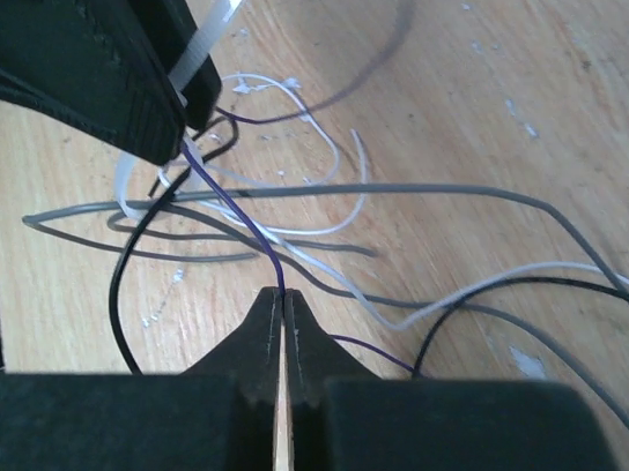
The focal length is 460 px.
**Question:** Please tell me the depth of point <168, 348> as seen from the camera. In inches, please. Number only.
**Answer:** 8.8

**Question:** If you measured straight from point <399, 14> to point <168, 348> with a ruler, what would you get in inches? Number only.
**Answer:** 8.5

**Question:** Which is the far one, point <238, 419> or point <137, 195>?
**Answer:** point <137, 195>

**Question:** Distance from camera to point <94, 185>: does it exceed 8 in?
**Answer:** Yes

**Question:** How do point <399, 14> and point <619, 75> compare, which is closer to the camera?
**Answer:** point <619, 75>

**Question:** Compute the depth of point <468, 5> in camera coordinates. In inches, please. Number only.
**Answer:** 9.6

**Question:** Measure how far point <94, 185> and point <137, 195> are from each other. In inches, please. Number only.
**Answer:** 1.3

